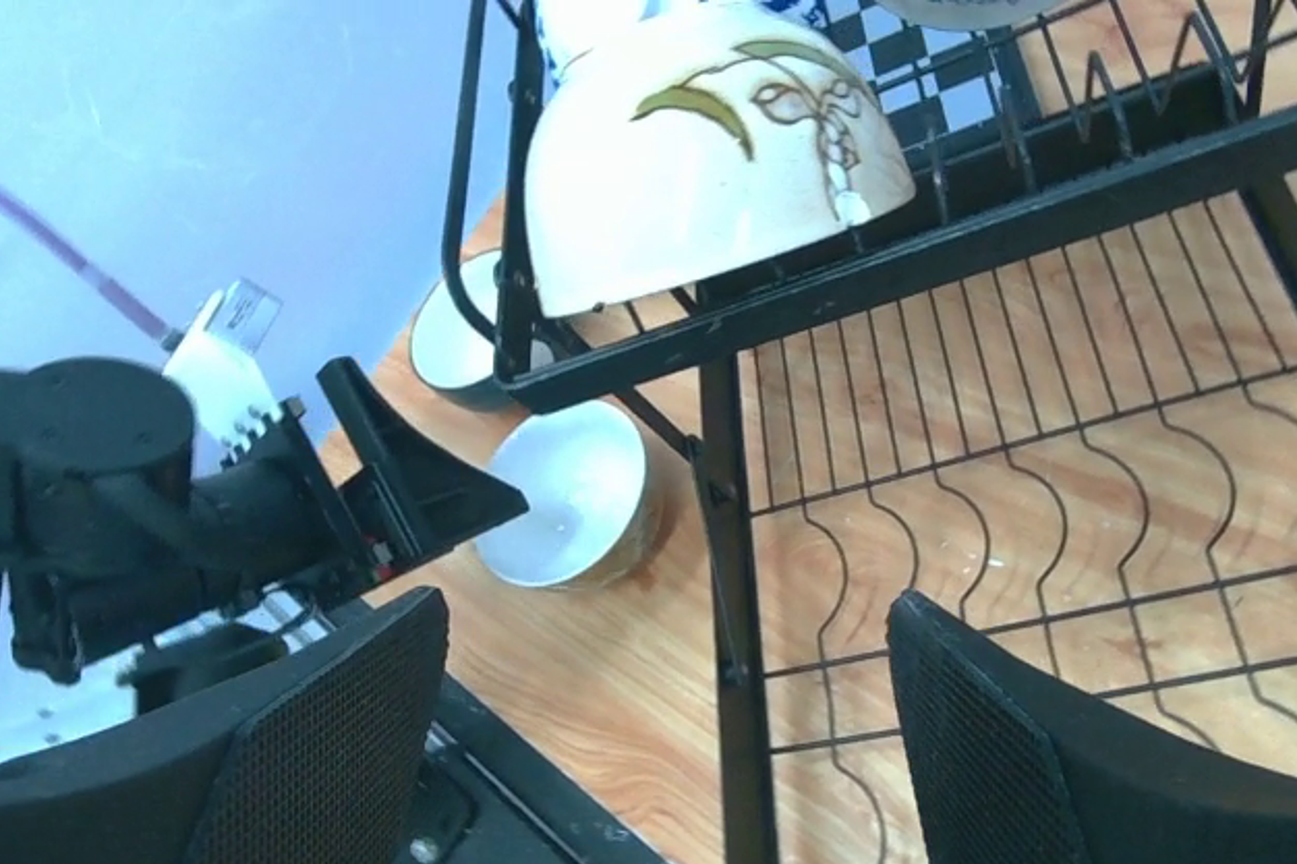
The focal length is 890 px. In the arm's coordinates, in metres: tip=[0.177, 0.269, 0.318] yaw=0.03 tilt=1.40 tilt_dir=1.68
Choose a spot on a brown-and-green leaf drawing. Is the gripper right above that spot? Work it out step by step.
Brown-and-green leaf drawing: pixel (680, 98)
Spot straight below the gripper: (1005, 847)
Error right in the picture ≈ 0.000 m
Error up in the picture ≈ 0.135 m
Picture right, in the arm's axes = (cos(yaw), sin(yaw)) = (cos(0.03), sin(0.03)) = (1.000, 0.030)
Picture up, in the arm's axes = (-sin(yaw), cos(yaw)) = (-0.030, 1.000)
Move = error right × picture right + error up × picture up = 0.000 × (1.000, 0.030) + 0.135 × (-0.030, 1.000) = (-0.004, 0.135) m
Target = tip + move = (0.177, 0.269) + (-0.004, 0.135) = (0.173, 0.404) m
Length of the move = √((-0.004)² + 0.135²) = 0.135 m
Lined up (within 0.02 m)? 0.135 ≥ 0.02, so no
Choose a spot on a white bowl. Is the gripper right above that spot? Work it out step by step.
White bowl: pixel (717, 154)
Spot straight below the gripper: (1005, 847)
Error right in the picture ≈ 0.005 m (measured parallel to the ground, though from here the point appears left of the landing spot)
Error up in the picture ≈ 0.122 m
Picture right, in the arm's axes = (cos(yaw), sin(yaw)) = (cos(0.03), sin(0.03)) = (1.000, 0.030)
Picture up, in the arm's axes = (-sin(yaw), cos(yaw)) = (-0.030, 1.000)
Move = error right × picture right + error up × picture up = 0.005 × (1.000, 0.030) + 0.122 × (-0.030, 1.000) = (0.001, 0.122) m
Target = tip + move = (0.177, 0.269) + (0.001, 0.122) = (0.178, 0.391) m
Length of the move = √(0.001² + 0.122²) = 0.122 m
Lined up (within 0.02 m)? 0.122 ≥ 0.02, so no
